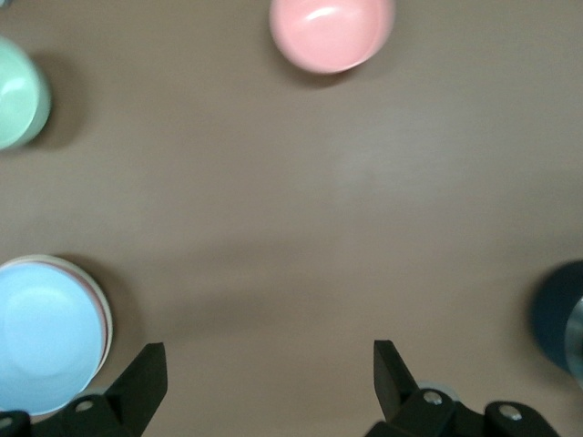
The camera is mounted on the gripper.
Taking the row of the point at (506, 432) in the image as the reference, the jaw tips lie above it.
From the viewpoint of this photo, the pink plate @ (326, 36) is 457 millimeters away.
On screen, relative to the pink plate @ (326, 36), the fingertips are lower.
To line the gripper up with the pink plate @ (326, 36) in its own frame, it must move 263 millimeters up.
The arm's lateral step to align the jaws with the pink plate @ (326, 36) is 57 millimeters to the right.
